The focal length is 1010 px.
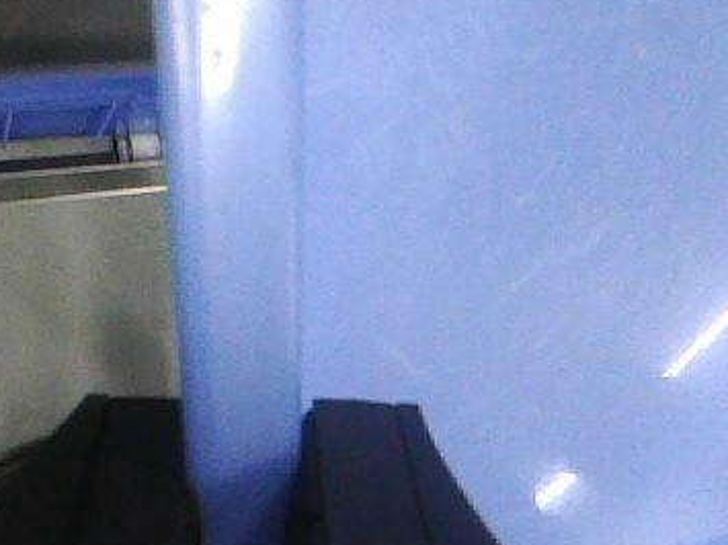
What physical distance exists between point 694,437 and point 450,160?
0.086 metres

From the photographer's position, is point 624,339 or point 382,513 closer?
point 382,513

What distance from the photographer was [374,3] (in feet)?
0.454

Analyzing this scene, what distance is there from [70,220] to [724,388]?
973 millimetres

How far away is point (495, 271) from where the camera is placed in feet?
0.549

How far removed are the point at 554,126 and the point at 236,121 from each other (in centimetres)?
7.5

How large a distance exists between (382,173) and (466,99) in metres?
0.016

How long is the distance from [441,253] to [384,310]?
1.3 cm

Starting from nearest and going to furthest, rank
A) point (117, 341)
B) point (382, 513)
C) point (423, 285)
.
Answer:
point (382, 513)
point (423, 285)
point (117, 341)

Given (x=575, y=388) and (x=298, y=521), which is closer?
(x=298, y=521)

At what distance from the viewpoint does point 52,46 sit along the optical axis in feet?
0.846

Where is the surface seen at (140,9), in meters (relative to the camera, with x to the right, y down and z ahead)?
(-0.058, -0.069, 0.257)

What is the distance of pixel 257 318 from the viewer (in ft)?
0.342

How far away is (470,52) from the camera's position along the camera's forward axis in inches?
5.80

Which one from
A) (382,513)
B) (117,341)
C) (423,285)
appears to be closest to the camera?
(382,513)

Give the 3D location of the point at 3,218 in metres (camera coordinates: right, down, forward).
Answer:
(-0.389, -0.059, 1.057)

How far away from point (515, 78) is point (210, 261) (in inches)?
2.74

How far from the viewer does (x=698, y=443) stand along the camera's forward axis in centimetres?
20.7

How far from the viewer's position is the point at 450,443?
17.9 cm

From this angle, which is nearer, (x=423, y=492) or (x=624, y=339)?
(x=423, y=492)

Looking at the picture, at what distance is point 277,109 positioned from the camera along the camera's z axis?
9.9 cm

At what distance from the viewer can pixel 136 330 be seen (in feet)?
3.683

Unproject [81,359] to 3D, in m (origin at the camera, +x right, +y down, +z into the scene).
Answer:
(-0.314, 0.098, 1.099)
